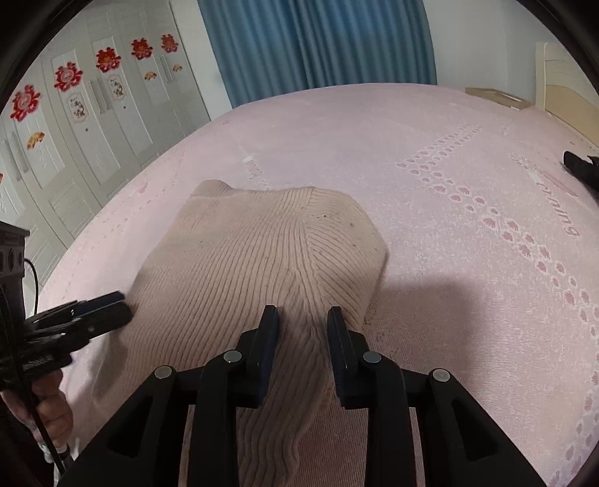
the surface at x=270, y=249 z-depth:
0.162 m.
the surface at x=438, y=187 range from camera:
0.238 m.
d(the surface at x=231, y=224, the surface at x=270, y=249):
0.059 m.
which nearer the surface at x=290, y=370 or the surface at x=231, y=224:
The surface at x=290, y=370.
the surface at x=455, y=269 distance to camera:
0.159 m.
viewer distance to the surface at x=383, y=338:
0.140 m.
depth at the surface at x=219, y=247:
0.178 m.
